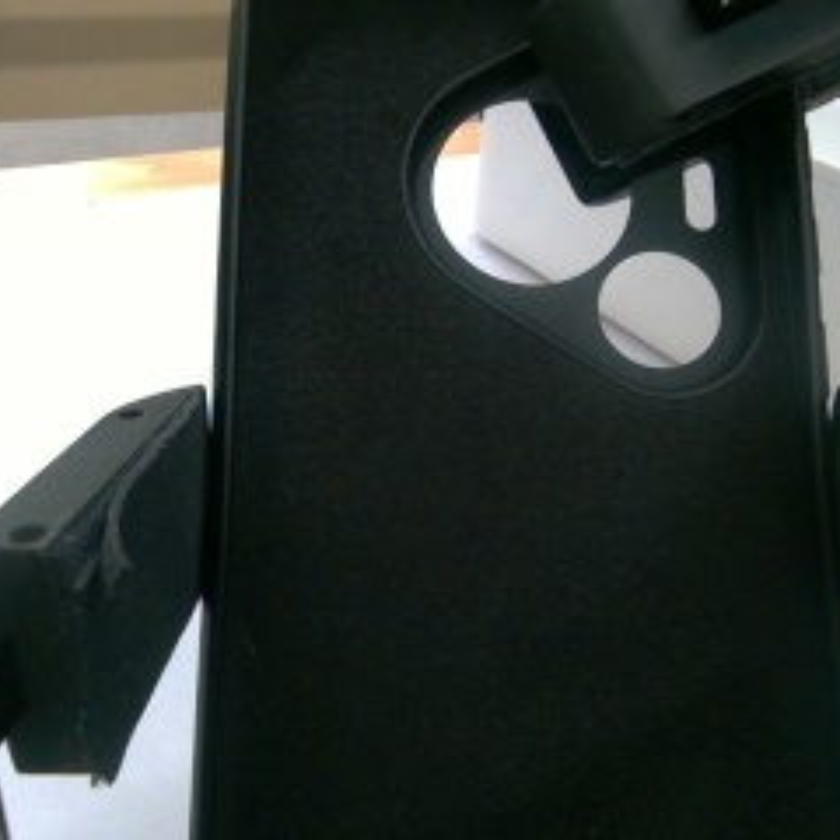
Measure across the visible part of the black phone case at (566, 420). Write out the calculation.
Actual span ≈ 7.3 cm
Edge pixels: (215, 420), (824, 420)
Apparent span = 824 - 215 = 609 px
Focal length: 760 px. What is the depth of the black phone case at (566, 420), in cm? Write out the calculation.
Distance from the camera = focal length * actual span / apparent span = 760 * 7.3 / 609 = 9.1 cm
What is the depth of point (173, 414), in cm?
8.3
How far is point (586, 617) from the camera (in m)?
0.09
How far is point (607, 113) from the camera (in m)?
0.09
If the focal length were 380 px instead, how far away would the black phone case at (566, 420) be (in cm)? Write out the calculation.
Distance from the camera = focal length * actual span / apparent span = 380 * 7.3 / 609 = 4.6 cm
